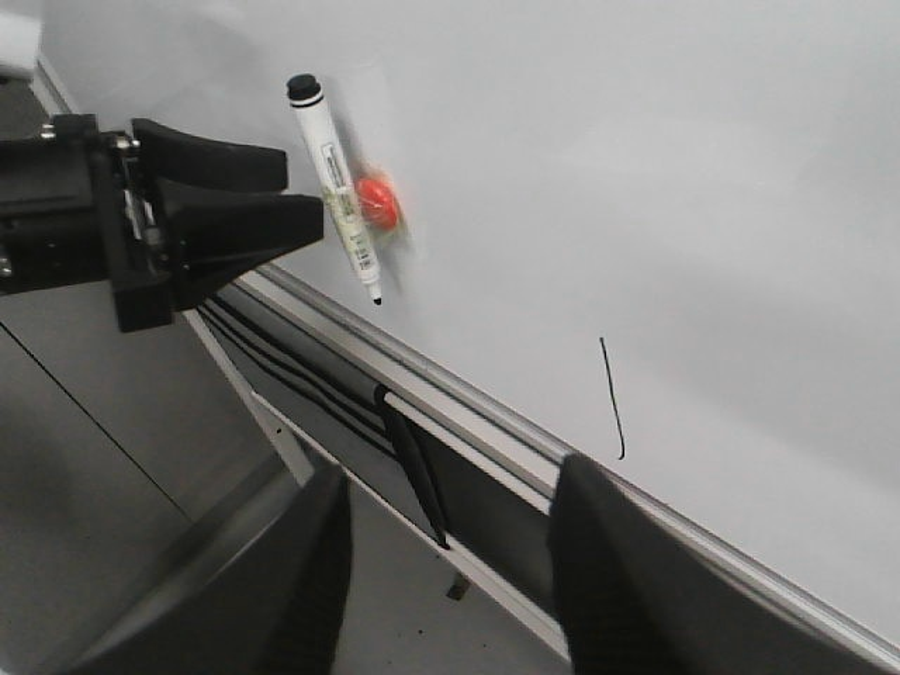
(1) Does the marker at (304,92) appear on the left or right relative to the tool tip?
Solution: left
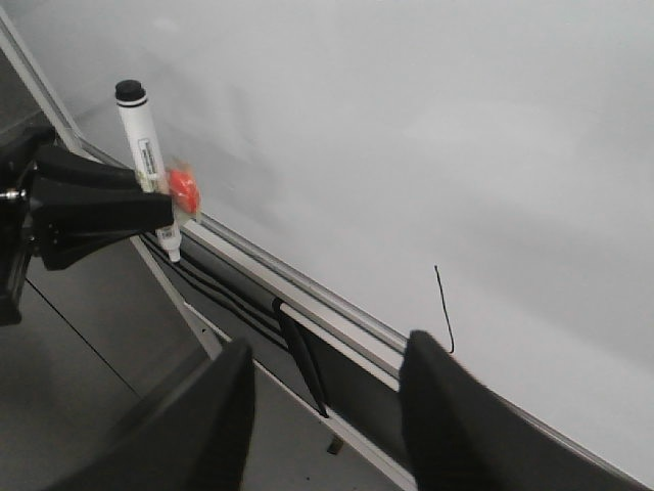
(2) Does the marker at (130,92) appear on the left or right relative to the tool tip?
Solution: left
